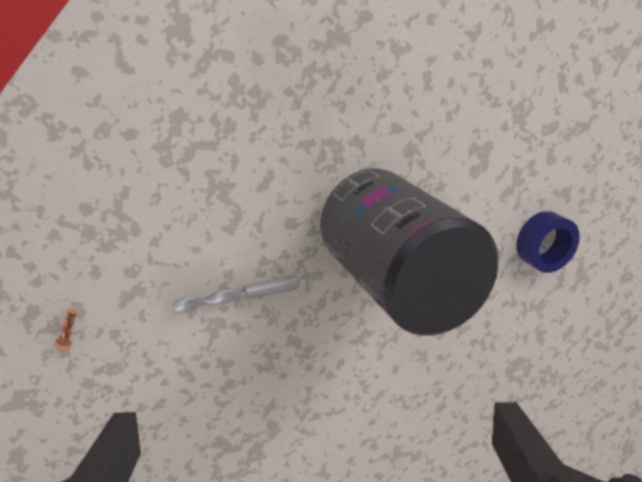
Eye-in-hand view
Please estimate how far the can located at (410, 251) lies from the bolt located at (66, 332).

The distance is about 22.3 cm.

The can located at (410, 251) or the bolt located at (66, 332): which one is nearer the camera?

The nearer one is the can.

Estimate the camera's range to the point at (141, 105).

Its depth is about 34.0 cm.

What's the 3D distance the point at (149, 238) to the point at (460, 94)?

The distance is about 23.6 cm.

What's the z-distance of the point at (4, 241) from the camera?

About 34.1 cm from the camera.

